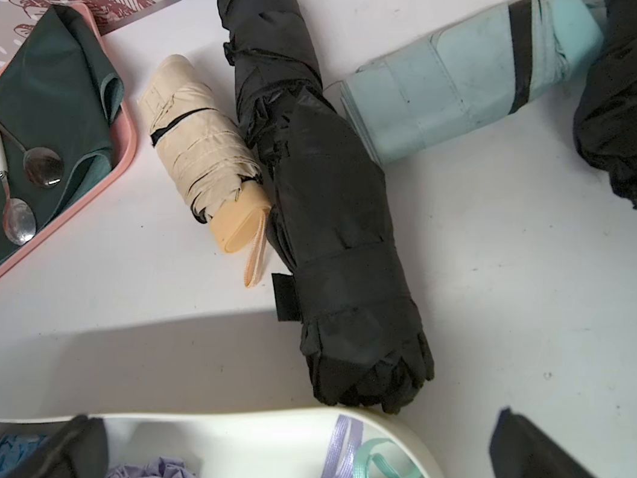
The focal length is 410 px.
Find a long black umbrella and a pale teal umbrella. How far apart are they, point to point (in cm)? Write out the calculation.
Long black umbrella: pixel (332, 220), depth ≈ 23.7 cm
Pale teal umbrella: pixel (453, 90), depth ≈ 25.7 cm
Difference in the image plane ≈ 10.9 cm
Depth difference = 25.7 - 23.7 = 2.0 cm
Straight-line distance = √(difference in the image plane² + depth difference²) = √(10.9² + 2.0²) = 11.1 cm
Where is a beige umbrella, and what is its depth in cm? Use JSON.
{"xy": [202, 145], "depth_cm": 30.8}
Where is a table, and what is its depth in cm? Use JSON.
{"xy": [592, 283], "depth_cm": 22.7}
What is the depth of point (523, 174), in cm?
25.8
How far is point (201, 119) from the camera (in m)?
0.316
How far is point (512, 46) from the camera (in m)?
0.250
